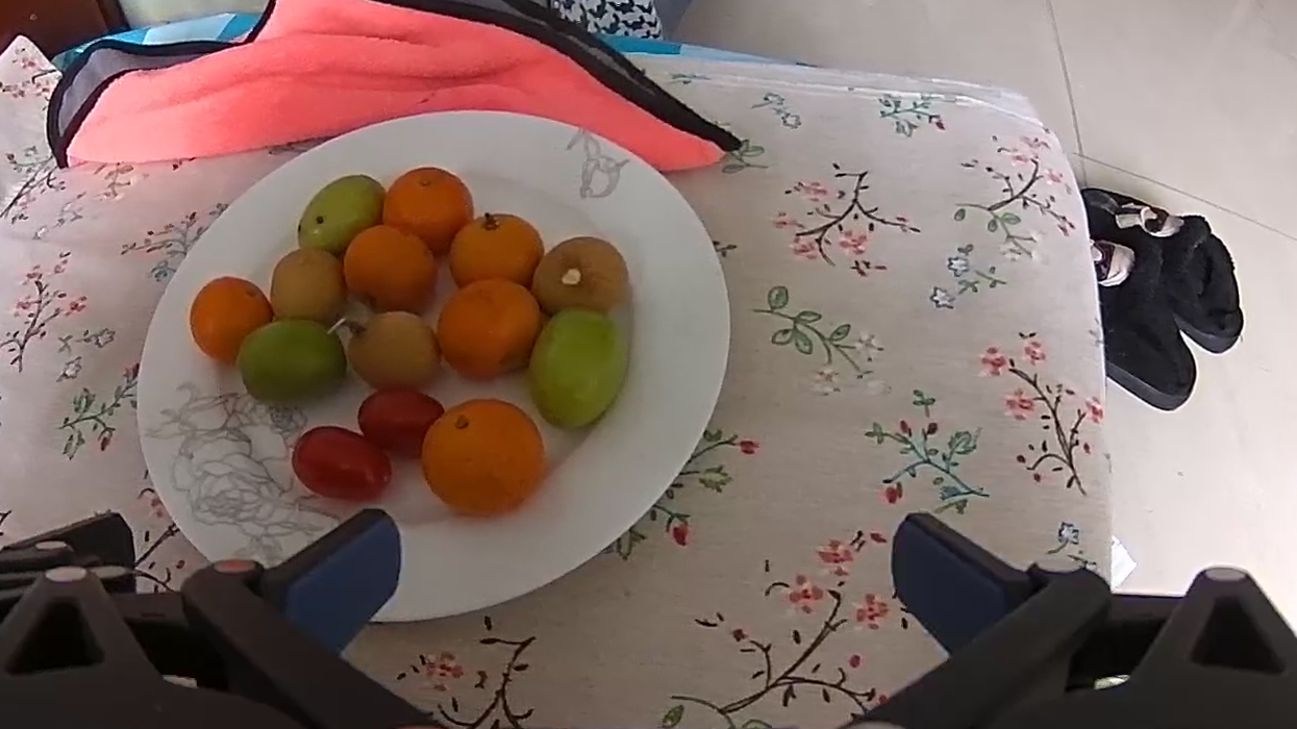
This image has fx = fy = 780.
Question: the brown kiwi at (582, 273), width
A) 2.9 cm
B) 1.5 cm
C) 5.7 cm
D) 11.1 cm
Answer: A)

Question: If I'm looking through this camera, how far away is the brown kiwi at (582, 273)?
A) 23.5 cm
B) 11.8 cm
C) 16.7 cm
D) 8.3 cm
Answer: A)

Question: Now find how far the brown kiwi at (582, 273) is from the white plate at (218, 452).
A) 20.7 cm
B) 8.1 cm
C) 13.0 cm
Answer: C)

